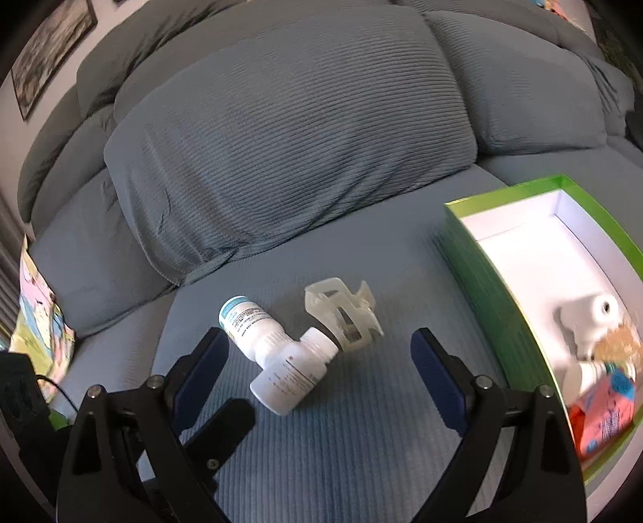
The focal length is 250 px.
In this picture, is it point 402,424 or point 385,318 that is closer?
point 402,424

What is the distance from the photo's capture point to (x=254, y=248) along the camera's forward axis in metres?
0.415

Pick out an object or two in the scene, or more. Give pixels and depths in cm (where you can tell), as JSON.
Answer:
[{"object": "teal-labelled bottle", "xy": [245, 324], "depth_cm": 23.9}, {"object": "green box", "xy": [494, 281], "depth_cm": 15.7}, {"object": "plain white bottle", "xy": [295, 371], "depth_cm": 19.3}, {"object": "orange packet", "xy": [603, 414]}, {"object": "colourful bag", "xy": [38, 322]}]

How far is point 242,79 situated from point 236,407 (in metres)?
0.380

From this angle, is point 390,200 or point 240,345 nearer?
point 240,345

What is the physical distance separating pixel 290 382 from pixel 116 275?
1.567 feet

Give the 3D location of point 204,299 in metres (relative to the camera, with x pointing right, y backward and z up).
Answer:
(-0.205, -0.392, -0.064)

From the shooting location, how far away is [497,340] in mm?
164

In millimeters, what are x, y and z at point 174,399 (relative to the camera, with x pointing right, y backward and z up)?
(-48, -61, -45)

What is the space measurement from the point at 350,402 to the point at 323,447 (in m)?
0.049

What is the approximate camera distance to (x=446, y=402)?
7.2cm

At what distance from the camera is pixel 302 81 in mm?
272

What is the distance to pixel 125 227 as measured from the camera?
1.266ft

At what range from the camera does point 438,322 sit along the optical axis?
0.215m

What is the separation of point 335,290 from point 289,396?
3.91 inches

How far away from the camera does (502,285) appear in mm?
145

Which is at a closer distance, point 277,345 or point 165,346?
point 277,345

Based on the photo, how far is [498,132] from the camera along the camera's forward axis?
1.085 ft
